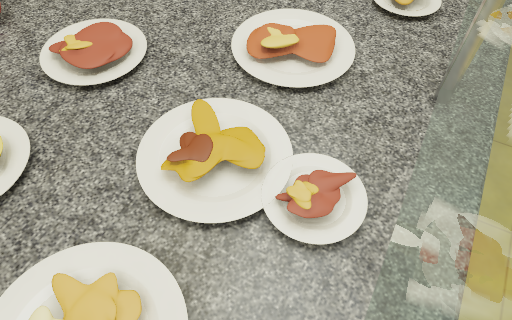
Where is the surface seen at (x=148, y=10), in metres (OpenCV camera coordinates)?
(-0.422, -0.586, 1.577)

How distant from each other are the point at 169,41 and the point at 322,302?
1045 mm

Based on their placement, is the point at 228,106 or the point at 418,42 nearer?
the point at 228,106

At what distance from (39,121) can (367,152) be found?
0.991 m

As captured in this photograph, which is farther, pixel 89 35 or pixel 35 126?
pixel 89 35

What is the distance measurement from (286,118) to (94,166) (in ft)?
1.903

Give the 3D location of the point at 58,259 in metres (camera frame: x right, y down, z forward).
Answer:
(-0.463, 0.233, 0.942)

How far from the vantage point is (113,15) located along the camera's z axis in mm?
1553

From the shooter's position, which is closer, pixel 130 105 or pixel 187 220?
pixel 187 220

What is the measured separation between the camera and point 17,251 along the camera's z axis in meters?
0.975

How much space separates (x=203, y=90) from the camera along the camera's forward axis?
131.6cm

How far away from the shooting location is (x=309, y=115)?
1258 millimetres

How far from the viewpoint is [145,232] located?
101.1 centimetres

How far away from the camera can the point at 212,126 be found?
1.147m

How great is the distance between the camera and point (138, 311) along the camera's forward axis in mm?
857

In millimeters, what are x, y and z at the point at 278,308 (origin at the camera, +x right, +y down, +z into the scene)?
(51, 334, 905)

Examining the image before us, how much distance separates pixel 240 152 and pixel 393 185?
1.413ft

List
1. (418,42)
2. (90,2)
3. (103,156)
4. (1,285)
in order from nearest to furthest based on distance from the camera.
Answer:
(1,285), (103,156), (418,42), (90,2)

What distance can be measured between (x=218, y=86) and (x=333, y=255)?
667mm

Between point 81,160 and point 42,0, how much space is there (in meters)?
0.867

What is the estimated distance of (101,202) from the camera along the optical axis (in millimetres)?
1060

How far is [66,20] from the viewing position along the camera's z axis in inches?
60.21

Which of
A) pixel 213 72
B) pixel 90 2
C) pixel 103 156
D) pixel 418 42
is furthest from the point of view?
pixel 90 2
